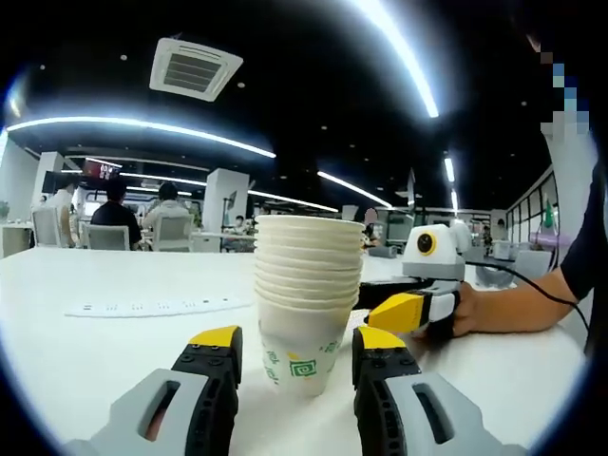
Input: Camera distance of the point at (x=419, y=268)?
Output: Approx. 8.2 inches.
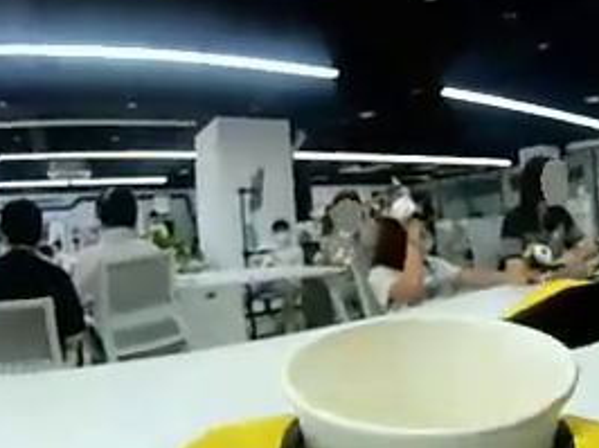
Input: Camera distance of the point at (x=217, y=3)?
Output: Approx. 123.4 inches.
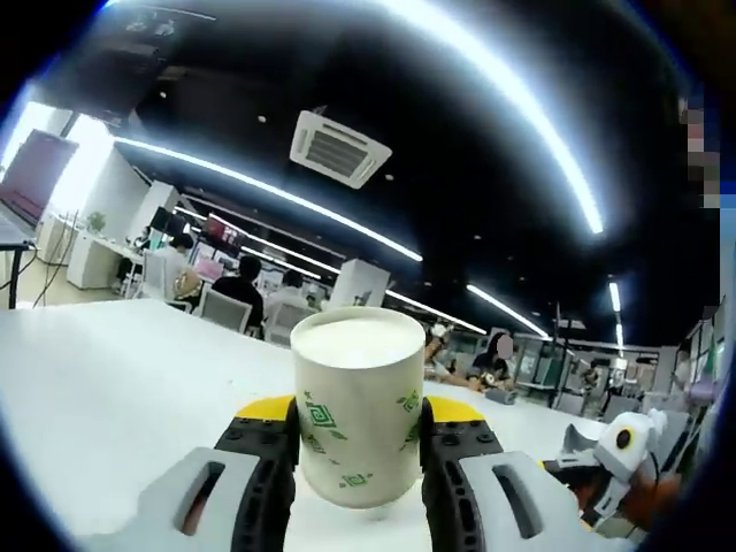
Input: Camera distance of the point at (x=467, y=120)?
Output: Approx. 58.6 inches.
